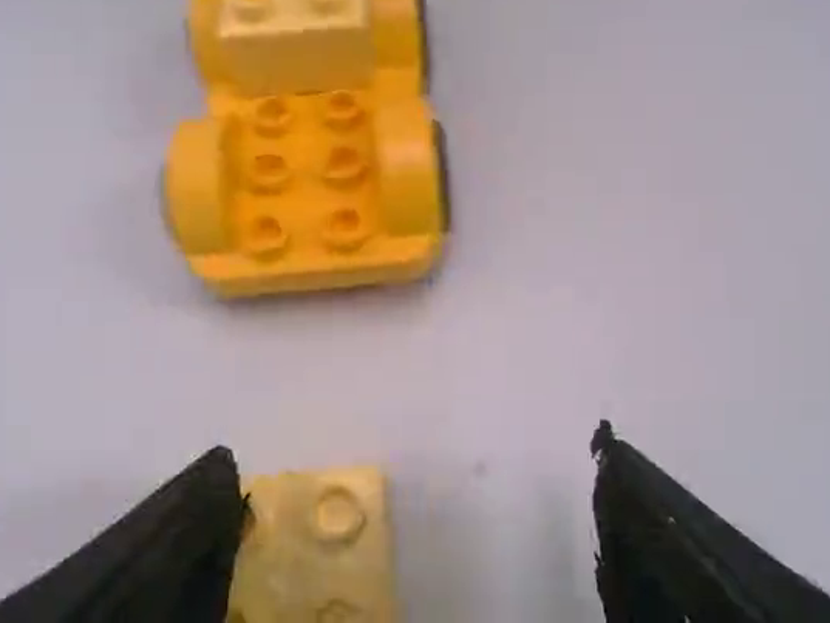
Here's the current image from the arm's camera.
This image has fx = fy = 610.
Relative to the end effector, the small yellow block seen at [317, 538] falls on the left.
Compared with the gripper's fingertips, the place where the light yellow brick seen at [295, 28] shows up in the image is higher.
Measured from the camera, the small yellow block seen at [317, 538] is 0.10 m away.
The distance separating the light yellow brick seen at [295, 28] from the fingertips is 0.09 m.
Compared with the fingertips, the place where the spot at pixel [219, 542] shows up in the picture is lower.
